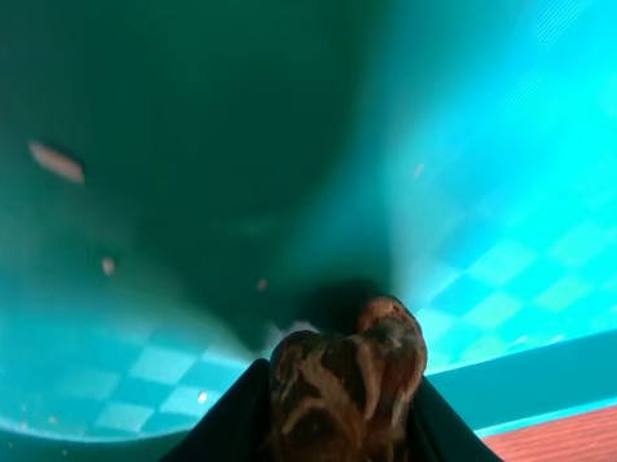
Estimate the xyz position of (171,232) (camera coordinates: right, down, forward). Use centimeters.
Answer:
(-2.3, 0.0, 7.3)

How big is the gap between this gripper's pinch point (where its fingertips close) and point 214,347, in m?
0.027

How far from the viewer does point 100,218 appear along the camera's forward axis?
2.74 inches

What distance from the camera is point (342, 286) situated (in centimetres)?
8.7

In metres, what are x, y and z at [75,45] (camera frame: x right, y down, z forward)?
(-0.029, -0.023, 0.053)

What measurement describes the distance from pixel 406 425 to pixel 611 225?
6.1 centimetres

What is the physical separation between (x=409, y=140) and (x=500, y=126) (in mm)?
15

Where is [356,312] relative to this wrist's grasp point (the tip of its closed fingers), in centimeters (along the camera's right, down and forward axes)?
(0.6, -1.6, -0.2)

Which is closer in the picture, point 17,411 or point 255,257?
point 255,257

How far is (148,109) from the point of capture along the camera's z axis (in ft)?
0.193

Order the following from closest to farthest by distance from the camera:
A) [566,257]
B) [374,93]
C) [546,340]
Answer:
[374,93], [566,257], [546,340]

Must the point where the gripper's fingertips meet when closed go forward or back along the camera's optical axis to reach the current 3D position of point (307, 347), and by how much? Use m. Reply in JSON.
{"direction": "back", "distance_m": 0.021}

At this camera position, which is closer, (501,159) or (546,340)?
(501,159)

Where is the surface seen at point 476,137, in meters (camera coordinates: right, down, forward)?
(0.028, -0.015, 0.068)

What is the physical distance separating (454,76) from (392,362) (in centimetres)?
4.7

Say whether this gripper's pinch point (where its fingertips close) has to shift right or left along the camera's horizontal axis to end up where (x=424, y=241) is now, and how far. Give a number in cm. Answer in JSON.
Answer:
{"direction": "right", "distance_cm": 1.9}

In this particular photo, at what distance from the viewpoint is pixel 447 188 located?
2.91 inches

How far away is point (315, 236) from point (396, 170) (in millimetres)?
19

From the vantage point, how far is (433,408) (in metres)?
0.068

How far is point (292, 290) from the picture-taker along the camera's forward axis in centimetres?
8.6

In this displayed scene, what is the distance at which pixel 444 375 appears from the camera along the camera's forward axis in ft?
0.379

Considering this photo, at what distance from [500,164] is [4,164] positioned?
0.078 meters

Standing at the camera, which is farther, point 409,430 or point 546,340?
point 546,340

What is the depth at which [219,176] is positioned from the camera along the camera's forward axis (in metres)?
0.067

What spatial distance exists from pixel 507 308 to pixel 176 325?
77 millimetres

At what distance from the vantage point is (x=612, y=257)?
0.092 meters

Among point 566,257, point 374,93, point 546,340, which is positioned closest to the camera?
point 374,93
